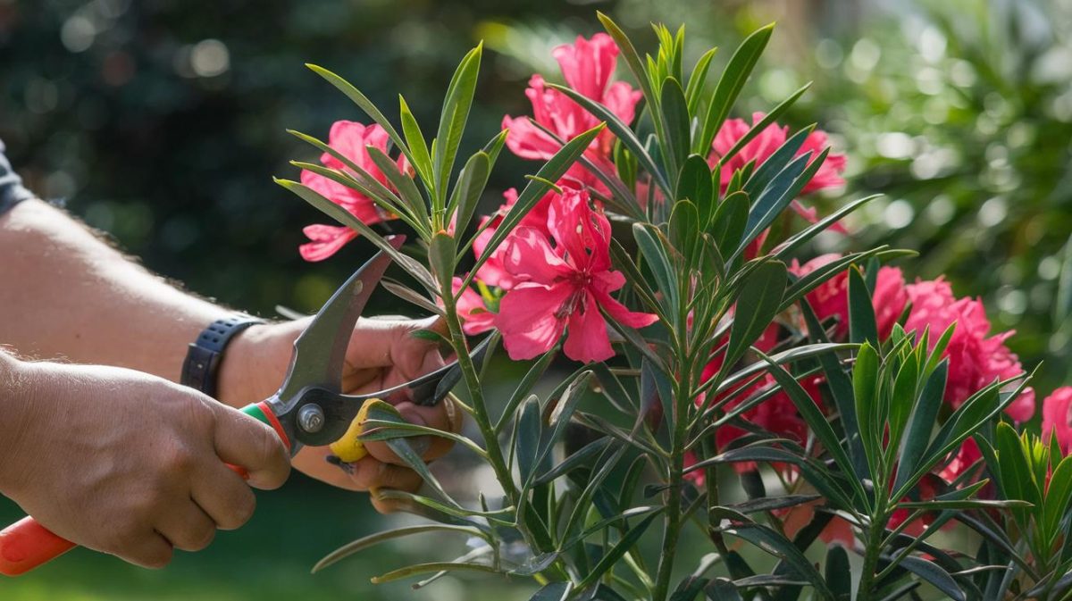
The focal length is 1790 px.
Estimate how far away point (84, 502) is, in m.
1.011
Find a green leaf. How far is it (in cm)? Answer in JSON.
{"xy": [388, 537], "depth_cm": 102.4}
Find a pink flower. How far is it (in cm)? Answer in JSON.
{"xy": [564, 284], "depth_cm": 95.0}
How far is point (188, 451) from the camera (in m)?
1.003
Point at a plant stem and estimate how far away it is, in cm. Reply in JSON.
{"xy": [477, 401], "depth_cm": 94.0}
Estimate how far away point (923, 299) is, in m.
1.067
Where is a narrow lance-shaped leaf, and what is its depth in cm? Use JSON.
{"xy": [456, 117], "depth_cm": 92.9}
